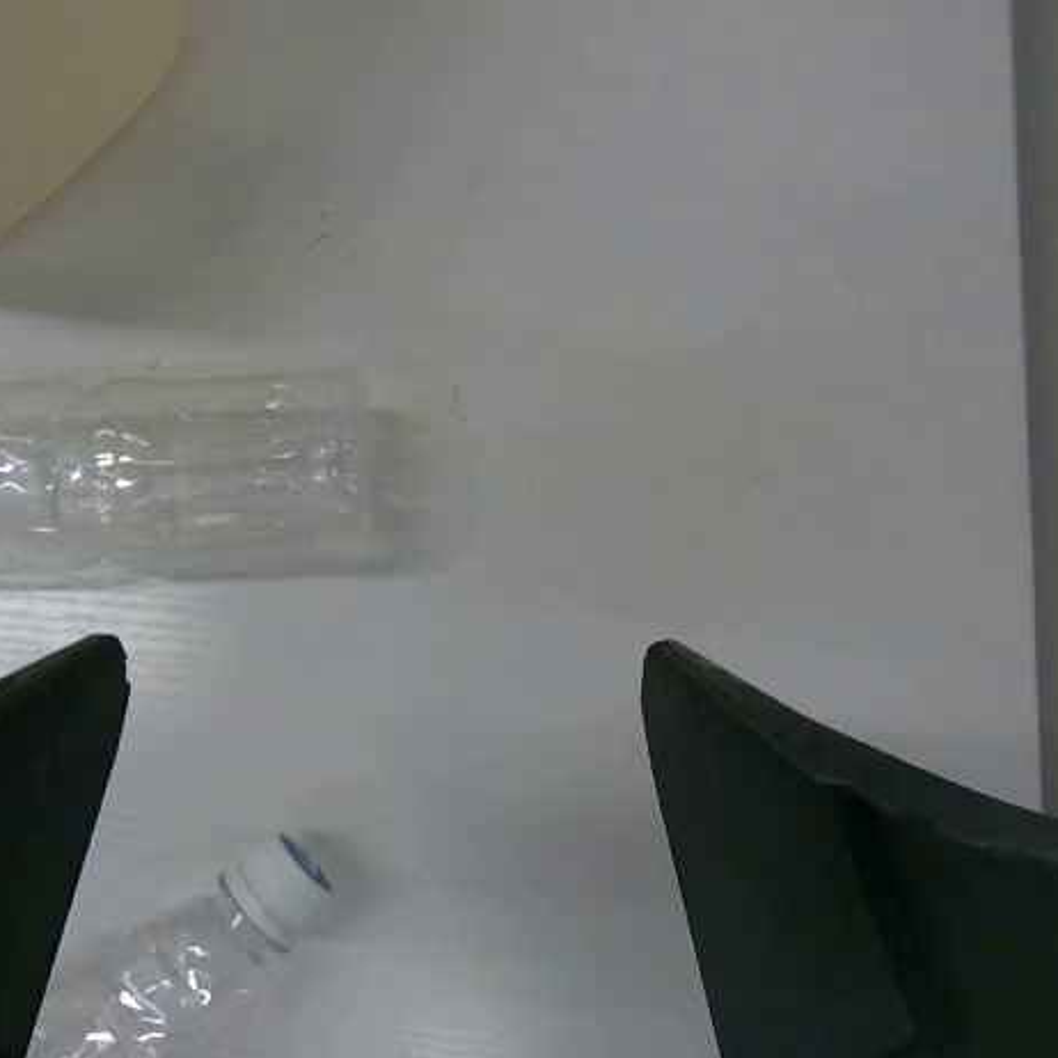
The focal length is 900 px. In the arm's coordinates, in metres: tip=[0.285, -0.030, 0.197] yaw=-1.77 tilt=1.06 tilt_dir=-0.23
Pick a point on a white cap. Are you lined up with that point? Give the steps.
White cap: pixel (280, 887)
Where the gripper would land, going straight down: (375, 691)
Offset right in the image: about -0.028 m
Offset up in the image: about -0.060 m
Image right, in the arm's axes = (cos(yaw), sin(yaw)) = (cos(-1.77), sin(-1.77)) = (-0.198, -0.980)
Image up, in the arm's axes = (-sin(yaw), cos(yaw)) = (0.980, -0.198)
Move = offset right * image right + offset up * image up = -0.028 * (-0.198, -0.980) + (-0.060) * (0.980, -0.198) = (-0.053, 0.039) m
New position = tip + move = (0.285, -0.030) + (-0.053, 0.039) = (0.232, 0.009) m
Distance to move = sqrt((-0.053)^2 + 0.039^2) = 0.066 m
Lined up (within 0.02 m)? 0.066 >= 0.02, so no
